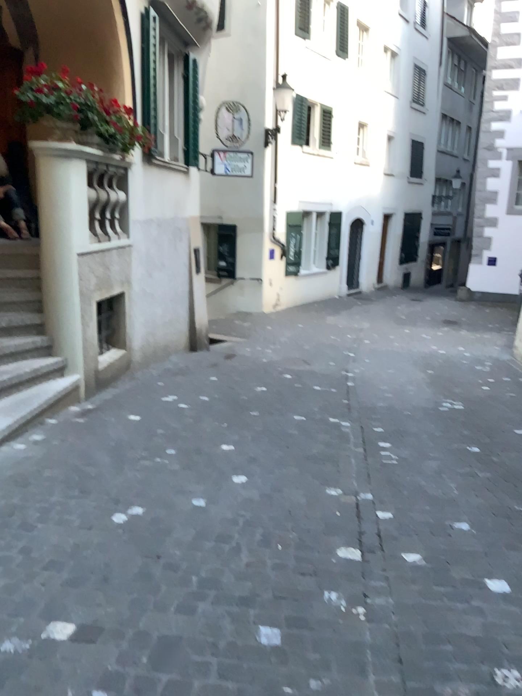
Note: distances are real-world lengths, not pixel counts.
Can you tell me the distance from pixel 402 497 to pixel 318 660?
67.3 inches

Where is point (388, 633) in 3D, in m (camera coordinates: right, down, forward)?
(0.48, 1.10, 2.17)

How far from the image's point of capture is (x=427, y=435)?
4902 mm

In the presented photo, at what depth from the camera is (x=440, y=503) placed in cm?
349

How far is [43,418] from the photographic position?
4.65m

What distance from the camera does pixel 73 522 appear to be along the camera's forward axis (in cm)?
289

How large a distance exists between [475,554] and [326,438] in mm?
2026

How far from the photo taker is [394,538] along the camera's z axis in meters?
2.99

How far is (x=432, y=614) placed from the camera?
2301mm

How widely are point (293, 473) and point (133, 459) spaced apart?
1.07m

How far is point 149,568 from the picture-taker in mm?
2508

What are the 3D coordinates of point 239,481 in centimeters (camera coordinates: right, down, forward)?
(-13, 88, 365)

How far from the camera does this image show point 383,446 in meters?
4.60

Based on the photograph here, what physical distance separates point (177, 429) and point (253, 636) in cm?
265

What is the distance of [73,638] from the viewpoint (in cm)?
200

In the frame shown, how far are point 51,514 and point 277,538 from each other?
116 cm

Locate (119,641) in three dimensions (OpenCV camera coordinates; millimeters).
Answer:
(-484, 1039, 2004)
